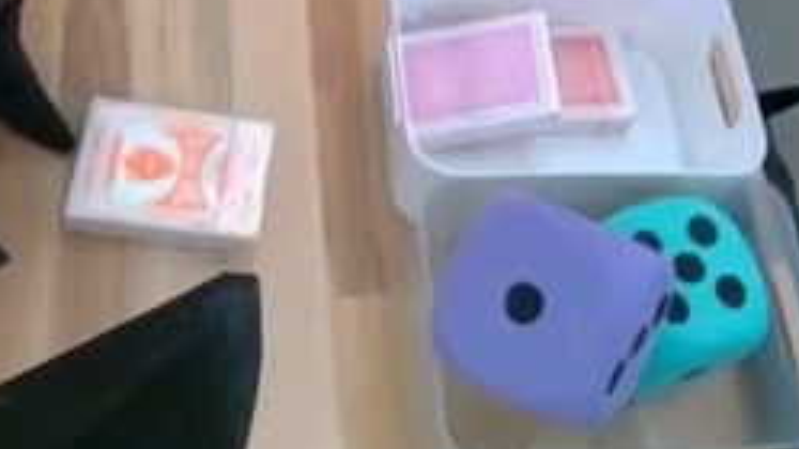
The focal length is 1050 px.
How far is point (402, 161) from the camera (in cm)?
52.9
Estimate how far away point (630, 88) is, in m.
0.629
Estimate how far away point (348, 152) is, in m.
0.578
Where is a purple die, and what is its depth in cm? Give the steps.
Pixel: (553, 287)
Edges: (509, 398), (586, 219)
Apparent span = √((586 - 509)² + (398 - 219)²) = 195 px
True span ≈ 7.8 cm
Distance from the camera = focal length × true span / apparent span = 1050 × 7.8 / 195 = 42.0 cm
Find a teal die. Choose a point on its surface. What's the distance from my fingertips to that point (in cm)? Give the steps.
Where the fingertips would meet: pixel (637, 323), depth ≈ 10.9 cm
Teal die: pixel (717, 306), depth ≈ 49.9 cm
Forward = object depth - fingertip depth = 49.9 - 10.9 = 39.0 cm
Right of the fingertips ≈ 7.6 cm
Down from the fingertips ≈ 5.8 cm
Distance = √(forward² + right² + down²) = √(39.0² + 7.6² + 5.8²) = 40.2 cm
